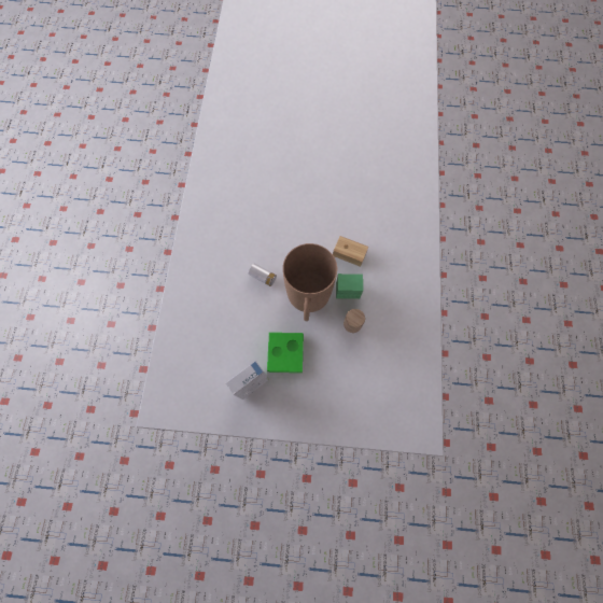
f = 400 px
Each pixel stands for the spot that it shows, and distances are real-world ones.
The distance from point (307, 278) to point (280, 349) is 0.154 m.
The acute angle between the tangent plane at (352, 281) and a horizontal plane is 0°.
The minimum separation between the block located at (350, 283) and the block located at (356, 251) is 0.036 m.
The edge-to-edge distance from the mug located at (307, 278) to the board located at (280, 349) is 0.026 m.
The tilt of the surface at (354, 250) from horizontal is 0°.
